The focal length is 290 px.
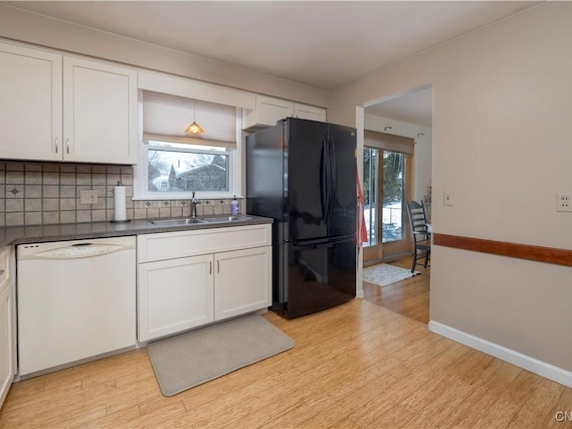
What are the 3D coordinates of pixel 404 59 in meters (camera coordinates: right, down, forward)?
(1.12, -1.48, 2.77)

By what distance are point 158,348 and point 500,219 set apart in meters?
2.77

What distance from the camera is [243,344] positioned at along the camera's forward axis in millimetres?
2263

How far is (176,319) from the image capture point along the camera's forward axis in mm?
2271

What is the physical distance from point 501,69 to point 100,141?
3.06 m

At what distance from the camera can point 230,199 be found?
10.5 ft

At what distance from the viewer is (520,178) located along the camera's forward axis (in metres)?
2.08

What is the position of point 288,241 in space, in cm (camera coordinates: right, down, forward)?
(1, 25, 267)

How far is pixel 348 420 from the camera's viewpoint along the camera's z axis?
1555mm

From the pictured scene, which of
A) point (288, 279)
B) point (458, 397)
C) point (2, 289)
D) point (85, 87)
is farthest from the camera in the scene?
point (288, 279)

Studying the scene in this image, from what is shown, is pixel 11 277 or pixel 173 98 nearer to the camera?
pixel 11 277

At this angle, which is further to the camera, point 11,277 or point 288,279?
point 288,279

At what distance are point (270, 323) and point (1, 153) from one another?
2.42 metres

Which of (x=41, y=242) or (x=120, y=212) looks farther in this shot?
(x=120, y=212)

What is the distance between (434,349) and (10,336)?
2.88 metres

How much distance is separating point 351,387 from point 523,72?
7.96 feet

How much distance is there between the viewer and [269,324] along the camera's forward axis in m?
2.62

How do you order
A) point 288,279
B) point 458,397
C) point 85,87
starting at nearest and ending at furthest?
point 458,397, point 85,87, point 288,279

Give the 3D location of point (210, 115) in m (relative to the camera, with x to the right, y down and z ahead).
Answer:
(-0.80, -1.05, 2.98)

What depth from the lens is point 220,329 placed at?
2.50 meters

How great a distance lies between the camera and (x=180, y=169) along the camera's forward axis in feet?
9.61

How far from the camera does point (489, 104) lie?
2.22 m

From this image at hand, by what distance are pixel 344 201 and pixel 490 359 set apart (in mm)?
1743
